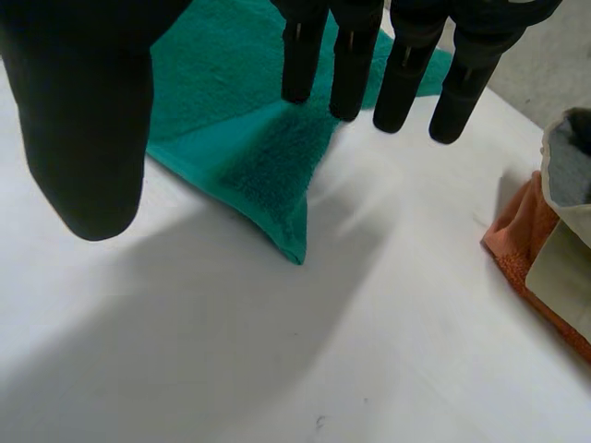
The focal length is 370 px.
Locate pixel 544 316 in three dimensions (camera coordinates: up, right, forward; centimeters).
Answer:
(-6.4, 16.5, 23.5)

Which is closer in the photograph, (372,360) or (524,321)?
(372,360)

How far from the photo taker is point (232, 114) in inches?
8.70

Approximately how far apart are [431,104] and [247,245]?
12.37 inches

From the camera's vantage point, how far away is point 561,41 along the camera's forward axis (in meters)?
0.500

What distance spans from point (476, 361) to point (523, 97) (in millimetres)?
517

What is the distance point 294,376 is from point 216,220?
0.259 ft

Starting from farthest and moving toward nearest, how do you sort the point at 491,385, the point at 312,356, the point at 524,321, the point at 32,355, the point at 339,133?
the point at 339,133
the point at 524,321
the point at 491,385
the point at 312,356
the point at 32,355

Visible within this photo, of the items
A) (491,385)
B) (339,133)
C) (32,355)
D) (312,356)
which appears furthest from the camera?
(339,133)

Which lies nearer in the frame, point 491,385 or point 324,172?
point 491,385

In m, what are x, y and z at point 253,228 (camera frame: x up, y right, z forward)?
(-0.005, -0.019, 0.182)

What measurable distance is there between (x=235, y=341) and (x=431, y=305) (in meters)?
0.114

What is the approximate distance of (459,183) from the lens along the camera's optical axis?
30.5 cm

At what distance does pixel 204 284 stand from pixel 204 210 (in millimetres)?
40

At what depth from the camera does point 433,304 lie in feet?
0.661

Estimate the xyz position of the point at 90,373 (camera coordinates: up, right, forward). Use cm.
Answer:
(-5.0, -6.6, 11.7)

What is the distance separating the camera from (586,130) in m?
0.277

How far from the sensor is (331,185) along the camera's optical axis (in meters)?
0.229

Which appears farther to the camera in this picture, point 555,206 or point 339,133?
point 339,133

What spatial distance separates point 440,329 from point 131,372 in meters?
0.150

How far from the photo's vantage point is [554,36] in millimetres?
502

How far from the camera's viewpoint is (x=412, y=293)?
20.0cm

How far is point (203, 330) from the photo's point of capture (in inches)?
5.54
